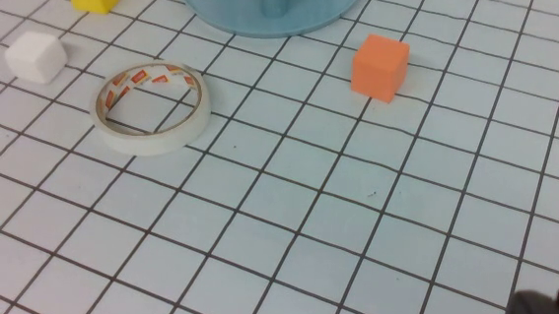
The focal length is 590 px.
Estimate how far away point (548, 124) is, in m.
0.476
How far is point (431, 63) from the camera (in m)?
0.523
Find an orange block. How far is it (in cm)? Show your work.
Pixel: (380, 63)
Edges: (371, 96), (387, 38)
Size in the image = √((387 − 371)² + (96 − 38)²) = 60 px
Actual size ≈ 4.8 cm
Distance from the camera = focal length × actual size / size in the image = 590 × 4.8 / 60 = 47.2 cm
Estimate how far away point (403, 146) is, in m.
0.462
